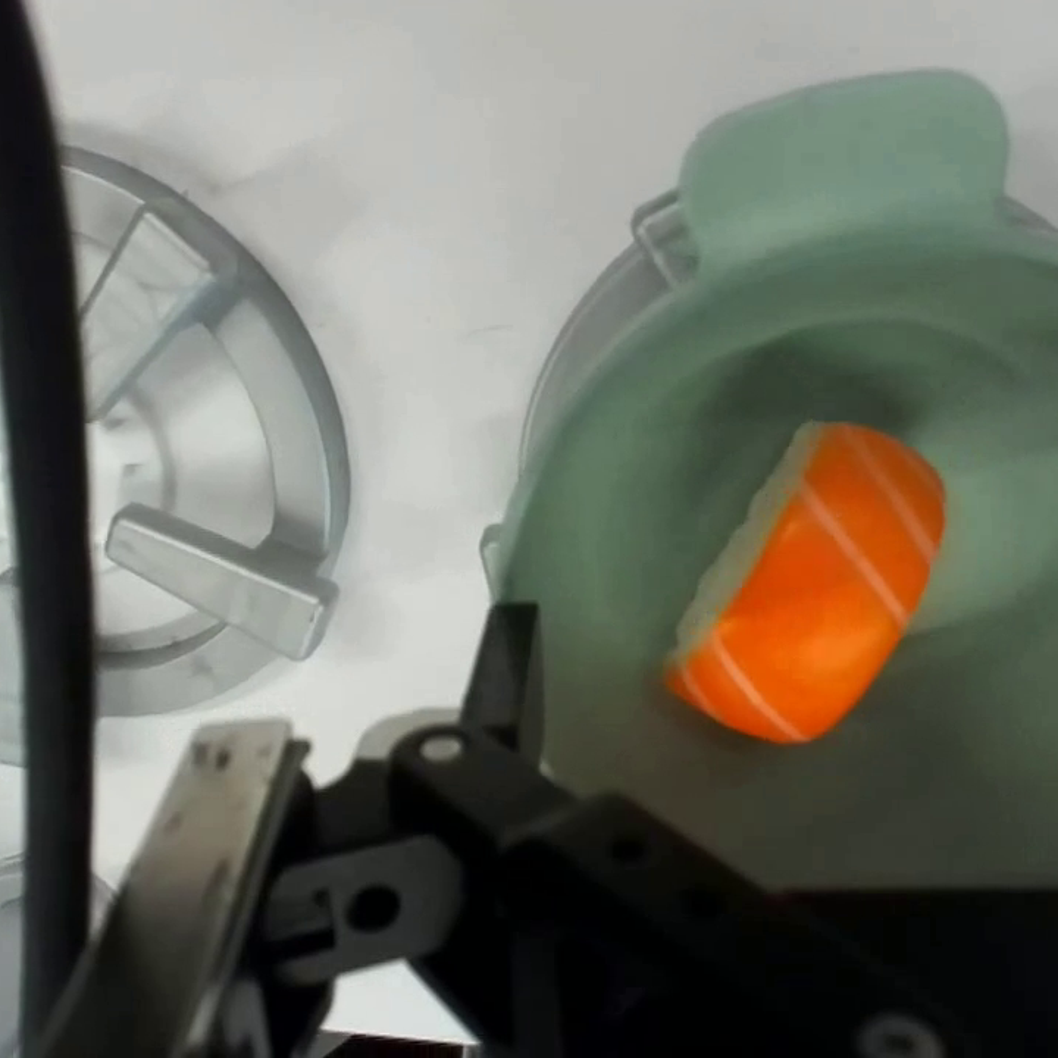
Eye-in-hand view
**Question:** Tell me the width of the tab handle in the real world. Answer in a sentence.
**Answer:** Side to side, the width of the tab handle is about 16 mm.

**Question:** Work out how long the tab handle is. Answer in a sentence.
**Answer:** Lengthwise, the tab handle comes in at around 38 mm.

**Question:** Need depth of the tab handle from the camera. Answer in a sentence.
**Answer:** The tab handle has a depth from the camera of 124 mm.

